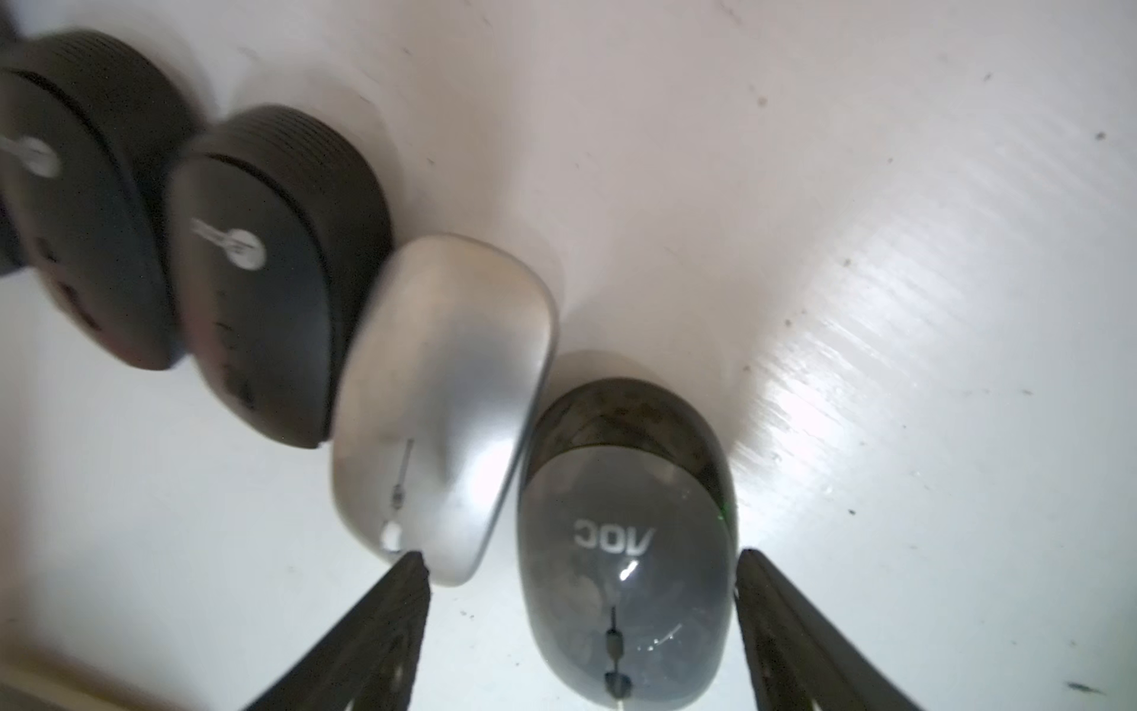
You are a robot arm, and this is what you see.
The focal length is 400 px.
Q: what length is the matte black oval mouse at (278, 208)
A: Around 0.085 m.
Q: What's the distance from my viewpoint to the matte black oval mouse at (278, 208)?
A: Around 0.098 m.
